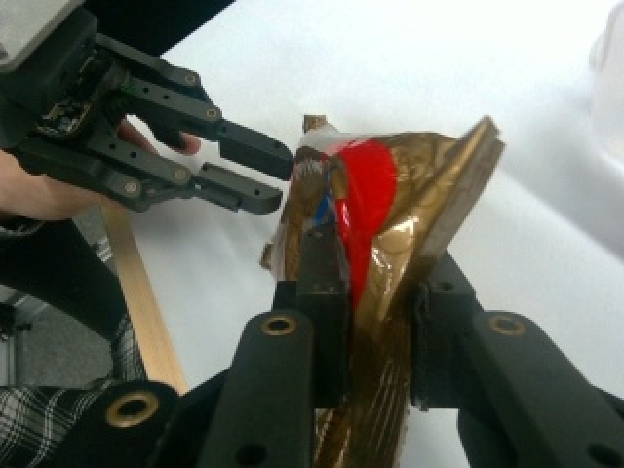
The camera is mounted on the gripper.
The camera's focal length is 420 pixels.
How far from the camera would you say the bag at (x=404, y=195) is, in m? Leave out the unit. -> 0.079
what is distance of point (x=492, y=203) to the camera
Give it in m. Leave out the unit. -> 0.210
Determine whether point (x=0, y=178) is positioned farther from the camera than point (x=211, y=166). Return a boolean. -> true
Which lies at a shorter distance from the camera: point (x=435, y=398) or point (x=517, y=233)? -> point (x=435, y=398)
How much distance separates the camera from point (x=351, y=361), in m? Leave out the unit. -> 0.081
